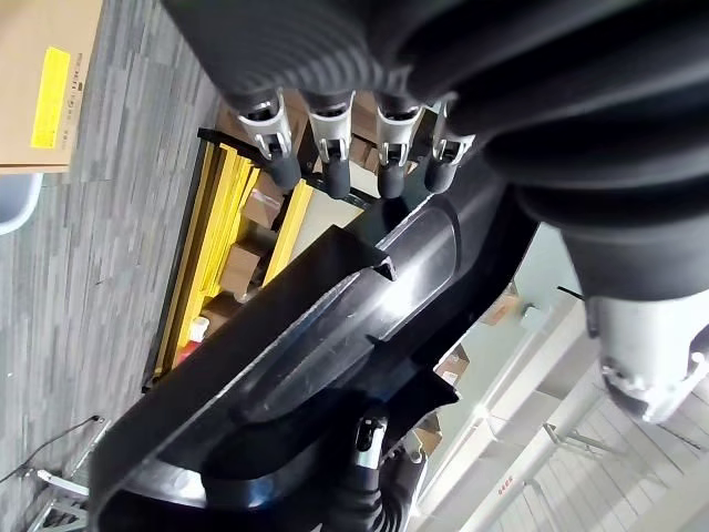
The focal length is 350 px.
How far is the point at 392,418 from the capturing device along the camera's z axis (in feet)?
1.059

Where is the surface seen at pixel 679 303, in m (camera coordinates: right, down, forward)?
(0.117, 0.007, 0.127)

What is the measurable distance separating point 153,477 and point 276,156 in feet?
0.568

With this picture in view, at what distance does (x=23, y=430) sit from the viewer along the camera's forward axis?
4.665 feet

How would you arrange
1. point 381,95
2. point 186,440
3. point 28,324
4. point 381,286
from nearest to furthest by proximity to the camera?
point 381,95 → point 186,440 → point 381,286 → point 28,324

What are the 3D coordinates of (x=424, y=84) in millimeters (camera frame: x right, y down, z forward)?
(12, -38, 65)

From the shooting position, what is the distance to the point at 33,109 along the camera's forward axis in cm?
42.9

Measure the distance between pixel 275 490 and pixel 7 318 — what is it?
55.42 inches

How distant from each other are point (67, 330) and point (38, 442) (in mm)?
561

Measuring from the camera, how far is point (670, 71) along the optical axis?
0.047 m

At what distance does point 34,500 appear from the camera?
164.9 cm

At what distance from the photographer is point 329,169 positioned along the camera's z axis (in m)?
0.147

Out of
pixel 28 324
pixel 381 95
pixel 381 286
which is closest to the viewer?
pixel 381 95

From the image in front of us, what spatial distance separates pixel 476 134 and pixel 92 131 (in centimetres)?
156.2

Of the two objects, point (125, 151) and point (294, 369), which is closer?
point (294, 369)

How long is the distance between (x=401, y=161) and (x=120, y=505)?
0.695 ft

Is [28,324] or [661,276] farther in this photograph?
[28,324]

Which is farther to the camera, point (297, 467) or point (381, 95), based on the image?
point (297, 467)

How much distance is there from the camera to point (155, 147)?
1.576 m

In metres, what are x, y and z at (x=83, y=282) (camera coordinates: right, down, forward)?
(-1.166, -0.013, 1.451)

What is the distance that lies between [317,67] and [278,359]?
0.621 feet

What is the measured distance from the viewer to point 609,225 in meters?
0.084

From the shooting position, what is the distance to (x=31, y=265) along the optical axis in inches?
45.73
